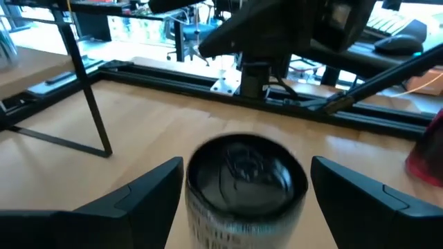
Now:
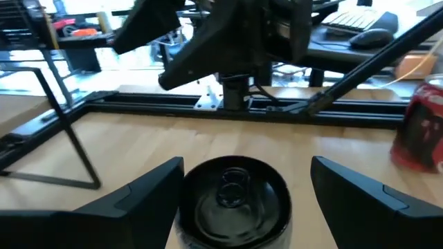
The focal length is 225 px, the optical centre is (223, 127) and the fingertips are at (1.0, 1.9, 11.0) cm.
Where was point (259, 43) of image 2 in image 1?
[309, 26]
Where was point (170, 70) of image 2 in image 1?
[215, 37]
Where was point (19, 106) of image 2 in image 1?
[45, 61]
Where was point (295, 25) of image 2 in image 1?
[358, 11]
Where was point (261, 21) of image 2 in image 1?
[318, 1]
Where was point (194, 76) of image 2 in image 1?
[230, 50]
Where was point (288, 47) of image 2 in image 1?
[339, 35]
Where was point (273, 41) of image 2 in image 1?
[322, 26]
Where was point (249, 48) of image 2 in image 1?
[298, 29]
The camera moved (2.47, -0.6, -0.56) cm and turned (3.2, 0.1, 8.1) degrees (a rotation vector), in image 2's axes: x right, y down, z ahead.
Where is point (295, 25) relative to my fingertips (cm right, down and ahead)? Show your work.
Same point in image 1: (358, 11)
Lens distortion: small
Without the rotation = (358, 11) rotated by (-3.2, -0.1, -8.1) degrees = (337, 9)
Parallax in x = 337 - 295 = 42 px
Pixels from centre = 337 - 223 = 114 px
Depth = (focal length * move right - pixels from centre * move ahead) / parallax = (225 * 2.47 - 114 * (-0.56)) / 42 = (555.75 - (-63.84)) / 42 = 619.59 / 42 = 14.8 cm
Right of the camera = (x - centre x) * depth / focal length = (295 - 223) * 14.8 / 225 = 4.7 cm
Down from the camera = (y - centre y) * depth / focal length = (25 - 127) * 14.8 / 225 = -6.7 cm
Offset = (right, down, depth) - fingertips = (4.7, -6.7, 14.8) - (1.0, 1.9, 11.0) = (3.7, -8.6, 3.8) cm
Between the fingers? no
